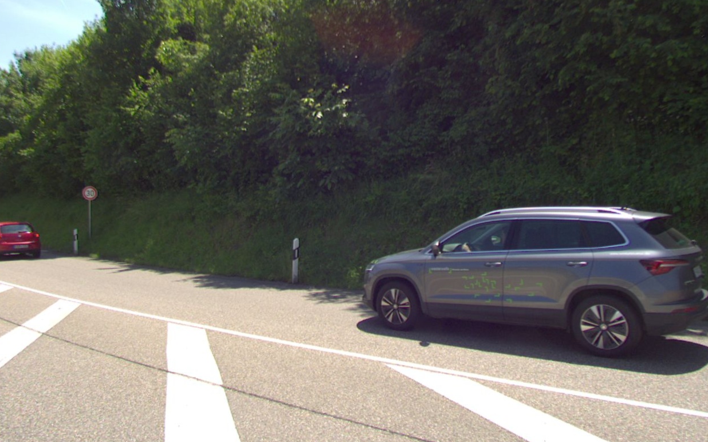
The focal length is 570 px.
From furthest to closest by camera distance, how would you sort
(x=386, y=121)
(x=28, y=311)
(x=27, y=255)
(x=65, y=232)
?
(x=65, y=232) > (x=27, y=255) > (x=386, y=121) > (x=28, y=311)

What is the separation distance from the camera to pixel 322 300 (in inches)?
443

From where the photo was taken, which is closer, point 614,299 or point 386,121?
point 614,299

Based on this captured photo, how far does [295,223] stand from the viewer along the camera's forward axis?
53.5ft

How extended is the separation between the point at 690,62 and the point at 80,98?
31.5m

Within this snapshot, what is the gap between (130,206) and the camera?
1047 inches

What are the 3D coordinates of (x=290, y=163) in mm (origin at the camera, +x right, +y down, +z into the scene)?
(-1829, -1607, 16254)

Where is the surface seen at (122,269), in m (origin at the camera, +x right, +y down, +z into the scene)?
(-8.01, 1.64, 19.35)

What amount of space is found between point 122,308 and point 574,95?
9739 millimetres

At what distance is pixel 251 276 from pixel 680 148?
10.0m

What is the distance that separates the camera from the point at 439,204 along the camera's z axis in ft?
43.4

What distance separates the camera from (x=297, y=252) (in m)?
15.0

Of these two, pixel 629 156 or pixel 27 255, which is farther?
pixel 27 255

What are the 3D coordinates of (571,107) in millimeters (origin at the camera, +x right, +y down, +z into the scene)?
(4905, -2515, 13177)

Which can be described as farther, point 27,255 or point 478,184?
point 27,255

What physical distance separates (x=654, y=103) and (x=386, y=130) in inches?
266

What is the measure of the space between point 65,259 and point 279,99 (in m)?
15.5

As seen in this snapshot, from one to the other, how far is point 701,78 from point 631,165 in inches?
78.1

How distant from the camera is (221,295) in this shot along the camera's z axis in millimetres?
12345

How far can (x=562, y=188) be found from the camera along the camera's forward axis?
1173cm

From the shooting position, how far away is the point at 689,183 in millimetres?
10331

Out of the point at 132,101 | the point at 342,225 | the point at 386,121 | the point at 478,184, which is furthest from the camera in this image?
the point at 132,101

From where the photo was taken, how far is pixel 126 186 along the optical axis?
26476 mm
